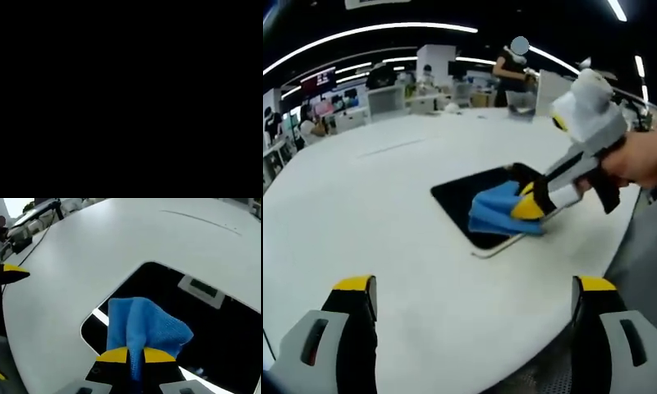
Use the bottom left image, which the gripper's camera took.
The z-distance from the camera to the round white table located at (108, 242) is 28.4 centimeters.
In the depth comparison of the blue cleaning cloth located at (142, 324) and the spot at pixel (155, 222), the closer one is the blue cleaning cloth located at (142, 324).
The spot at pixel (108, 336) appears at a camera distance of 13.4 centimeters.
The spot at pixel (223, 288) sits 16.8 centimeters from the camera.
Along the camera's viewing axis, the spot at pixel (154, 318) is 12.3 centimeters out.
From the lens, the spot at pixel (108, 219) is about 39.3 centimeters away.
